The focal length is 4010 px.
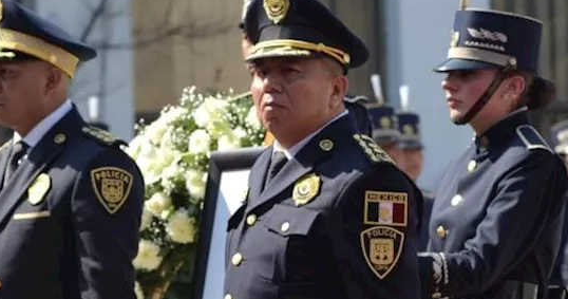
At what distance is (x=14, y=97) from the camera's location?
1186cm

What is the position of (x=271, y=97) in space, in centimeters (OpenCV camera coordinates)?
(-3, -13, 1018)

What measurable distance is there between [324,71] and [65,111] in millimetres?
1809

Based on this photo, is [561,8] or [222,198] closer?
[222,198]

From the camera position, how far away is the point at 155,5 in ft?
95.4

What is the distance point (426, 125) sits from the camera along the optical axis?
98.2 ft

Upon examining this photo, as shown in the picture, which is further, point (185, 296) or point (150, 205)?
point (185, 296)

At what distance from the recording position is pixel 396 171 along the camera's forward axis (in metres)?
9.98

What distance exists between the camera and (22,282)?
1146cm

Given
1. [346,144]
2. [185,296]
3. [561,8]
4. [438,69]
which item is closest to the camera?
[346,144]

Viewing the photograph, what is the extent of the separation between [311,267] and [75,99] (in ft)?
61.0

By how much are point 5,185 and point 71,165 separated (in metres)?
0.36

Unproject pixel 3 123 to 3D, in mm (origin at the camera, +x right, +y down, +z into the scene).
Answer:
(-856, -81, 12223)

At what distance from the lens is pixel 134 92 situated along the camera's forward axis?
2883cm

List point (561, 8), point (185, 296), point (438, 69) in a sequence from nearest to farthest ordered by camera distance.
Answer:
point (438, 69), point (185, 296), point (561, 8)

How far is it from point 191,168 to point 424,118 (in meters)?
15.0

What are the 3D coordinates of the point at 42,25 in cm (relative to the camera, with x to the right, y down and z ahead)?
(-71, -36, 1176)

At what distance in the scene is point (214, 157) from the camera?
14017 mm

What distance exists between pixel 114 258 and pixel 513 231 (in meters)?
1.61

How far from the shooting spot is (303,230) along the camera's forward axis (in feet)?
32.3

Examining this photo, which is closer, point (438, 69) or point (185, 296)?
point (438, 69)

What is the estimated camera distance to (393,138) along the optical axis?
18943 millimetres

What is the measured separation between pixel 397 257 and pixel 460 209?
3.05 meters
